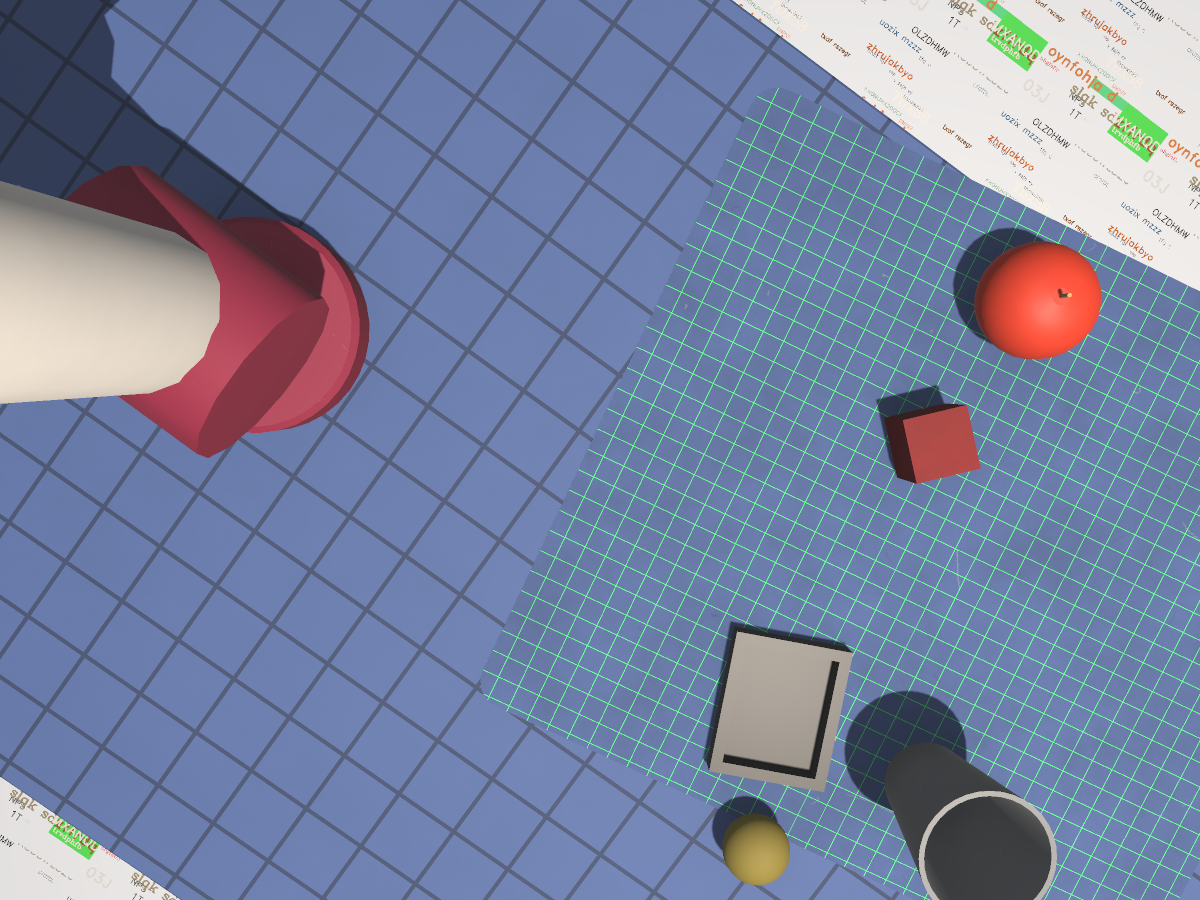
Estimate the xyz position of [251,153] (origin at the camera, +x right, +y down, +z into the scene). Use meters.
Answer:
(-0.219, -0.186, 0.638)

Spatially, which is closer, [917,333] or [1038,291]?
[1038,291]

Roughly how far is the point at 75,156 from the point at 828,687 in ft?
1.923

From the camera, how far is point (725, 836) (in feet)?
2.123

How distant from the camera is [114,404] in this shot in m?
0.648

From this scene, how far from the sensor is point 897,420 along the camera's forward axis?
62.3 cm

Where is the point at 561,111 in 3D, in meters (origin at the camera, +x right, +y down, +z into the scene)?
(-0.024, -0.213, 0.637)

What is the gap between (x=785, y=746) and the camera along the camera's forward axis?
66.2 cm

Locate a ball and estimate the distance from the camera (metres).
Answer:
[756, 849], 0.628 metres

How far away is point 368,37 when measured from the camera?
63.4cm

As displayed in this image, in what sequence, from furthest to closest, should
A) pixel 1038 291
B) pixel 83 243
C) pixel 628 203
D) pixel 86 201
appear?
pixel 628 203
pixel 1038 291
pixel 86 201
pixel 83 243

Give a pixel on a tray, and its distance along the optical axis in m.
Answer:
[779, 709], 0.661 m

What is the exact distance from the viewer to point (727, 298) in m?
0.646

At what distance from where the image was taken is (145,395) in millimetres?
470

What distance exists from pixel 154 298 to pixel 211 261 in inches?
3.14

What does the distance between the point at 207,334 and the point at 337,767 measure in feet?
1.101

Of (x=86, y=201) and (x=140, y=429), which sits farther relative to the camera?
(x=140, y=429)

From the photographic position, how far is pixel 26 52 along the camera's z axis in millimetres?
633

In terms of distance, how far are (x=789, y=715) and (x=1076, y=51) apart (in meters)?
1.228
